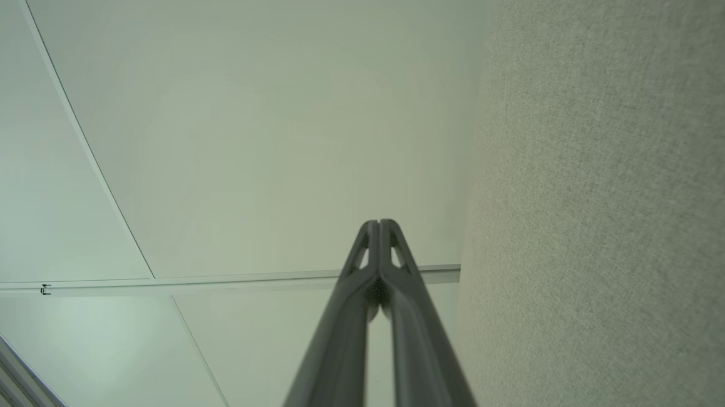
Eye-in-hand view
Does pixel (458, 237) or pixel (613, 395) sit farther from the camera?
pixel (458, 237)
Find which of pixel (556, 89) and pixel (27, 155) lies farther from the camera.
pixel (27, 155)
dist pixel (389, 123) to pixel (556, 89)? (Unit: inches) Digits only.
22.3
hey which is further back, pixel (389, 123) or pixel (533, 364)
pixel (389, 123)
